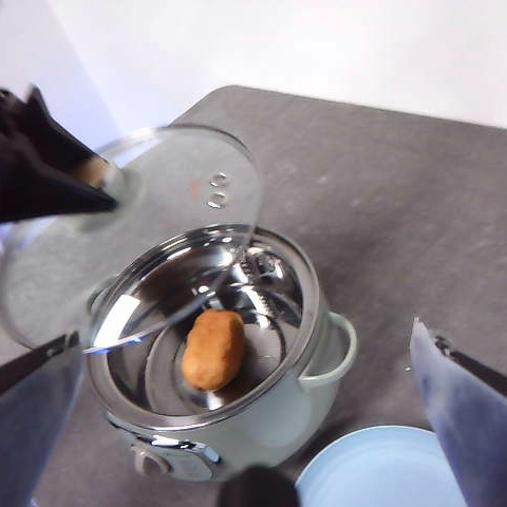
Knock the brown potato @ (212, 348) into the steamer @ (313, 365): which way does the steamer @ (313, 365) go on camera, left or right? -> right
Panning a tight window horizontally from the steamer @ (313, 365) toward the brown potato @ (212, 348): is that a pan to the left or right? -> left
